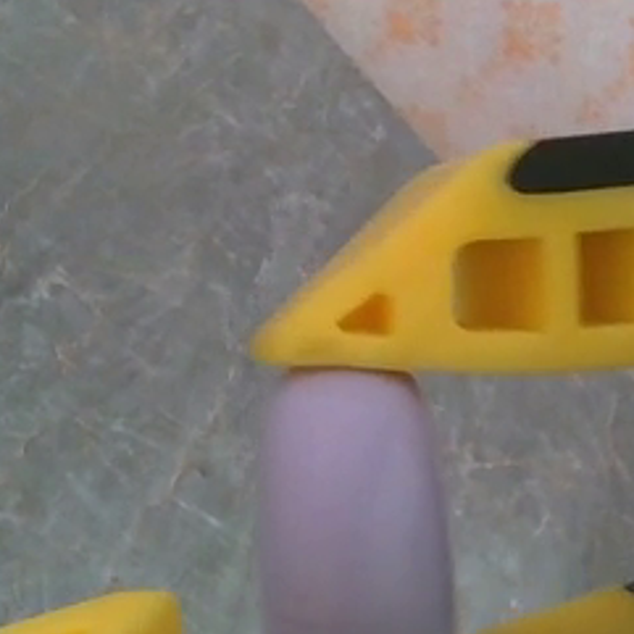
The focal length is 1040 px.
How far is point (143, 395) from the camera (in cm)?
43.9
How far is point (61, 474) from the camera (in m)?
0.39
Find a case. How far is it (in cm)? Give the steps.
Location: (353, 587)
Endpoints: (259, 587), (450, 573)
Span in pixels = sqrt((450 - 259)^2 + (587 - 573)^2) = 192 px
Real span: about 1.9 cm
Distance from the camera = focal length * real span / span in pixels = 1040 * 1.9 / 192 = 10.3 cm
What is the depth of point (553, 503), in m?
0.60
